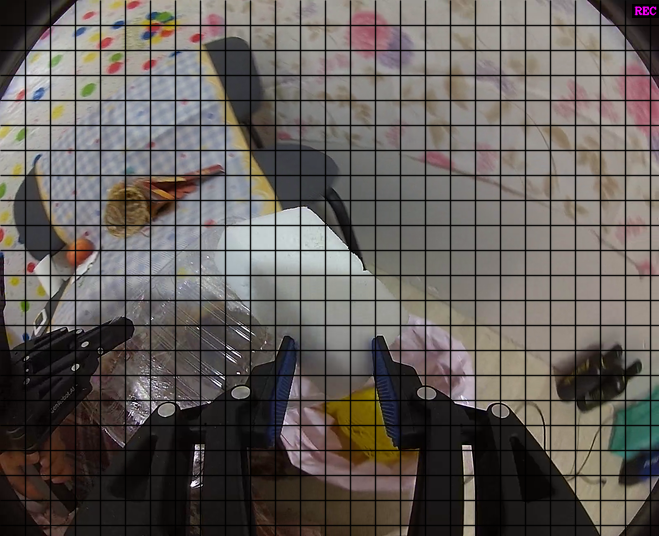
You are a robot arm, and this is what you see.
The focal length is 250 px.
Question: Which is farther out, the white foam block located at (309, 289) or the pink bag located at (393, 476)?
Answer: pink bag

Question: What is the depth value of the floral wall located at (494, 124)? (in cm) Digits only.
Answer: 29.1

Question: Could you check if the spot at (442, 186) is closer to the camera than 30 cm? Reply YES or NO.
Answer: NO

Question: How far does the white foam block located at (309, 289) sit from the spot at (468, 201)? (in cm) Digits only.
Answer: 44.9

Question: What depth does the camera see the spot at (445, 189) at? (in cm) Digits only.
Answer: 45.7

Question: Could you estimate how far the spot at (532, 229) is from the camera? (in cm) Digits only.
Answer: 35.6

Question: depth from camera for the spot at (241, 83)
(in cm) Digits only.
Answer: 44.1

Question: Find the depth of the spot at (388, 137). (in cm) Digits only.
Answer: 46.7

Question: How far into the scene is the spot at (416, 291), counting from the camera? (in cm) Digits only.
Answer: 74.8

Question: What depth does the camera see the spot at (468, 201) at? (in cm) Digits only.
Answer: 43.5

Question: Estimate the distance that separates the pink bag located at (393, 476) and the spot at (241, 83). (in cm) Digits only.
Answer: 80.6

